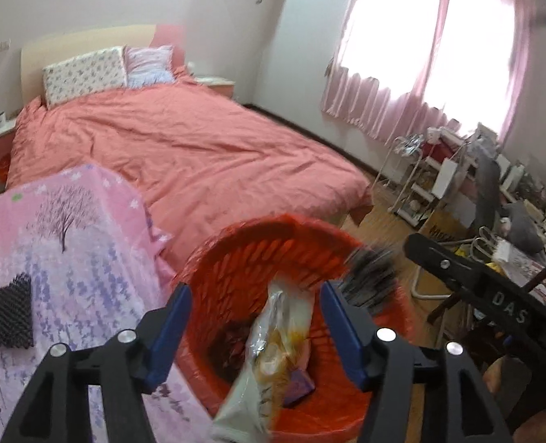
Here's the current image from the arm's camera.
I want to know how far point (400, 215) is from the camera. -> 1.7 m or so.
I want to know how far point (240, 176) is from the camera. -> Depth: 0.8 m.
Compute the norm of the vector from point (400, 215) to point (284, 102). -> About 1.7 m apart.
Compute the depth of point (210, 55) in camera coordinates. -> Looks like 2.0 m.
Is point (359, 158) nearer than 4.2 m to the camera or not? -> yes
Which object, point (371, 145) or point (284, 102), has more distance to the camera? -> I think point (284, 102).
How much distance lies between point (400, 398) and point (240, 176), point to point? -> It's about 0.8 m.
